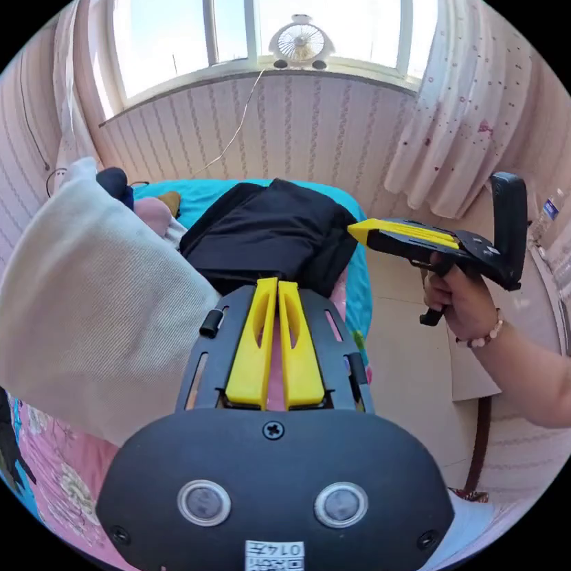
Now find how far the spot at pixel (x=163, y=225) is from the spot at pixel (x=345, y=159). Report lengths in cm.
115 centimetres

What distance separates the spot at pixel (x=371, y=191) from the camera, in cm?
119 centimetres

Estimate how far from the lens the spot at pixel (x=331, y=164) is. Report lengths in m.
1.09 metres

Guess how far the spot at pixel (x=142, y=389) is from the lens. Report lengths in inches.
7 inches

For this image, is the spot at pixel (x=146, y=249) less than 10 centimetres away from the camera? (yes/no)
no

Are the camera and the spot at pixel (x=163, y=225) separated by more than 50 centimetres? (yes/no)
no

